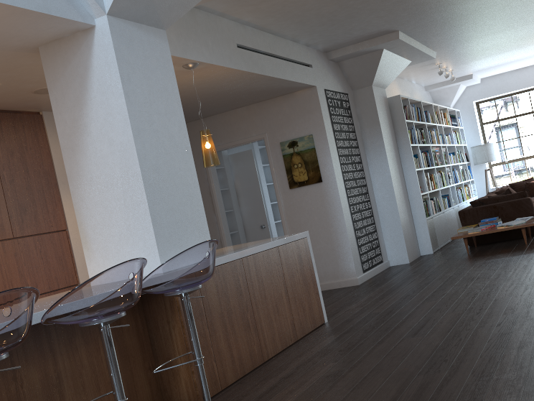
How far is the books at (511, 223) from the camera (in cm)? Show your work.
Endpoints: (497, 227), (525, 220)
Actual size ≈ 38.4 cm
Apparent size = √((525 - 497)² + (227 - 220)²) = 29 px
Focal length ≈ 640 px
Distance from the camera = focal length · actual size / apparent size = 640 · 38.4 / 29 = 847.4 cm
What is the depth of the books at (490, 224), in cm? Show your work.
Endpoints: (478, 223), (502, 222)
Actual size ≈ 34.3 cm
Apparent size = √((502 - 478)² + (223 - 222)²) = 24 px
Distance from the camera = focal length · actual size / apparent size = 640 · 34.3 / 24 = 914.7 cm
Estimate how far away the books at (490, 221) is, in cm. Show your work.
Endpoints: (478, 223), (502, 220)
Actual size ≈ 33.4 cm
Apparent size = √((502 - 478)² + (223 - 220)²) = 24 px
Distance from the camera = focal length · actual size / apparent size = 640 · 33.4 / 24 = 890.7 cm
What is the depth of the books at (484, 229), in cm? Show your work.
Endpoints: (468, 231), (496, 225)
Actual size ≈ 38.6 cm
Apparent size = √((496 - 468)² + (231 - 225)²) = 29 px
Distance from the camera = focal length · actual size / apparent size = 640 · 38.6 / 29 = 851.9 cm
